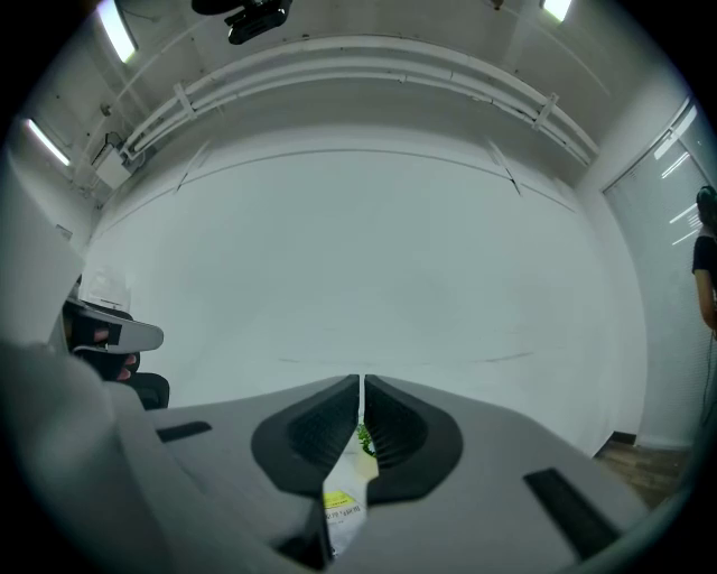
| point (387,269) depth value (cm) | 61.4 |
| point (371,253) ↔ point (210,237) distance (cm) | 81.4 |
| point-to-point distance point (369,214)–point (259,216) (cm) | 51.5 |
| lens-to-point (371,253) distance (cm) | 63.3 |
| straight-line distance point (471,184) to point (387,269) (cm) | 77.2 |
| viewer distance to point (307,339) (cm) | 54.1 |
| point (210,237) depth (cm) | 67.1 |
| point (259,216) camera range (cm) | 69.5 |
